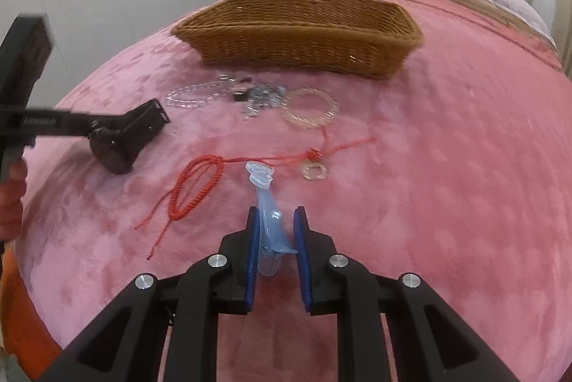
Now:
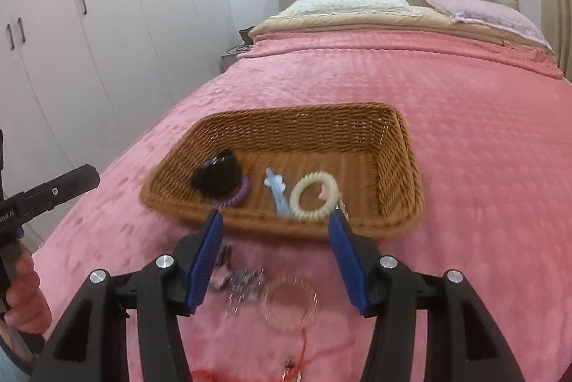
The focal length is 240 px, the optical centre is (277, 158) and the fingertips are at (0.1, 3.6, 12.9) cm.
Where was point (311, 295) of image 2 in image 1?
[330, 104]
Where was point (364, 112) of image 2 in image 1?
[374, 6]
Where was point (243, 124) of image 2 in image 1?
[267, 5]
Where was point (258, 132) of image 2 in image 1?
[280, 10]
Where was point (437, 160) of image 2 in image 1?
[436, 57]
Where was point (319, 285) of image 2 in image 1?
[337, 97]
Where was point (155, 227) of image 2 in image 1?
[173, 72]
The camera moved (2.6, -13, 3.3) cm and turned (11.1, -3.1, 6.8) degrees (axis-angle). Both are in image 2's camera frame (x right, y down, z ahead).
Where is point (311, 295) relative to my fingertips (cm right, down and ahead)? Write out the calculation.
In image 1: (330, 104)
Lens distortion: too large to triangulate
Depth ≈ 17.8 cm
Right of the camera ≈ 2.8 cm
Down from the camera ≈ 11.6 cm
From the fingertips = (right, down, depth) − fingertips = (2.8, 11.6, 17.8) − (0.1, 3.6, 12.9) = (2.7, 8.0, 4.9) cm
Between the fingers? no
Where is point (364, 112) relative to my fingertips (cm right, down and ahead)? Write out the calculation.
In image 1: (374, 6)
Lens distortion: too large to triangulate
Depth ≈ 28.6 cm
Right of the camera ≈ 11.1 cm
Down from the camera ≈ -5.8 cm
From the fingertips = (right, down, depth) − fingertips = (11.1, -5.8, 28.6) − (0.1, 3.6, 12.9) = (11.0, -9.4, 15.7) cm
Between the fingers? no
